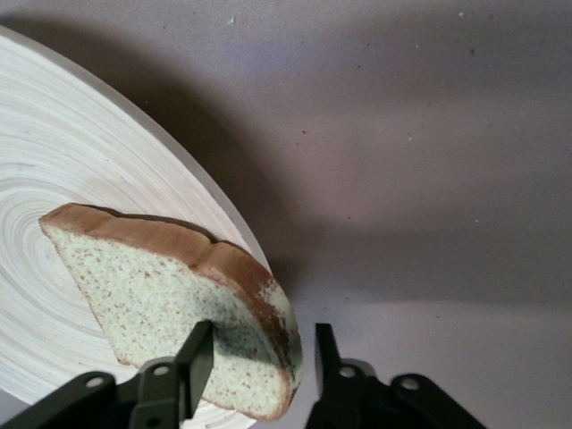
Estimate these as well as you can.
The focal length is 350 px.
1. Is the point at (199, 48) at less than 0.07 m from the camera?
No.
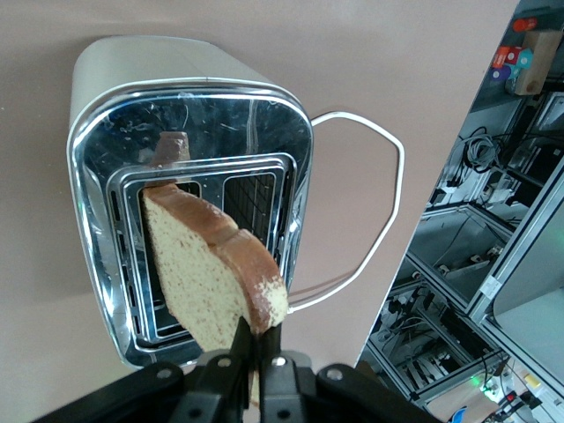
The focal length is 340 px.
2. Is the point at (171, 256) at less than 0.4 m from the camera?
Yes.
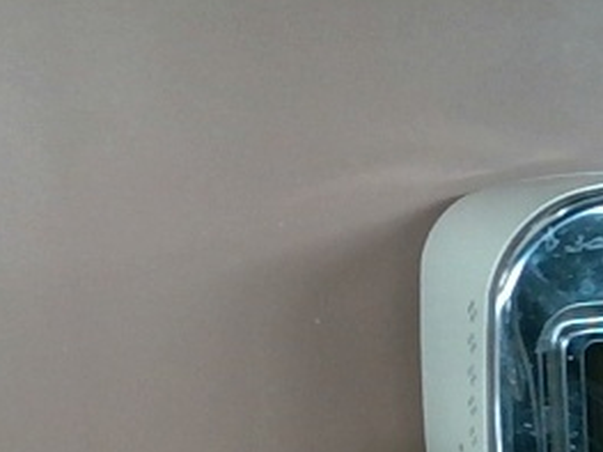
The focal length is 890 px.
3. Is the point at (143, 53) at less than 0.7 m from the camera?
Yes.
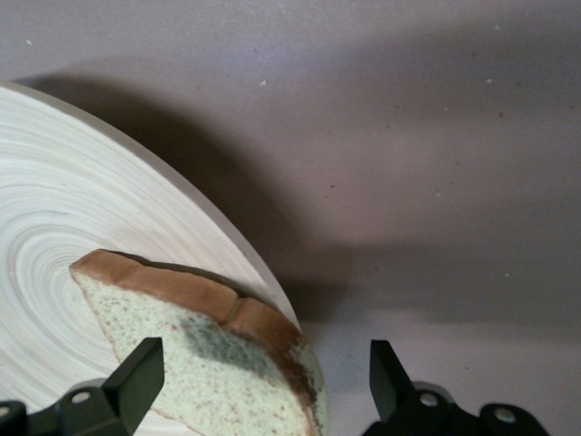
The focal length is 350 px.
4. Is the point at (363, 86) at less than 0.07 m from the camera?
No.
